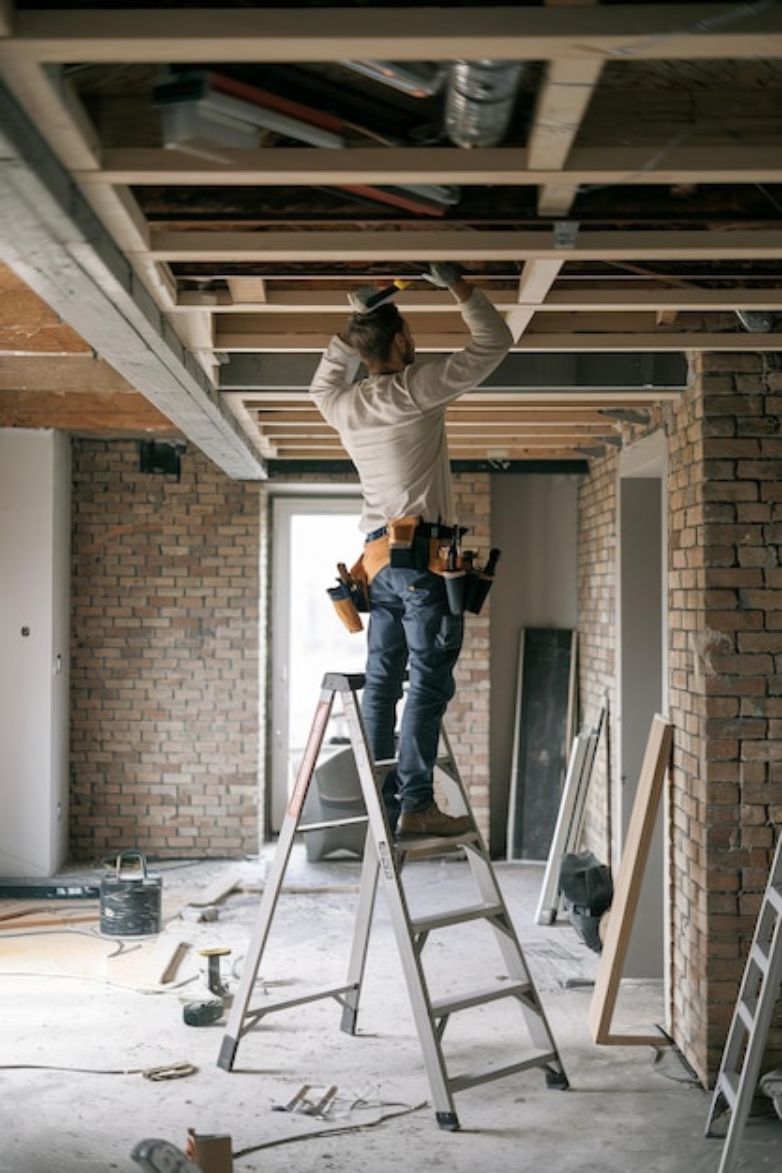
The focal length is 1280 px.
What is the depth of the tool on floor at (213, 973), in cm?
572.7
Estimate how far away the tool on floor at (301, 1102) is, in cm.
450.8
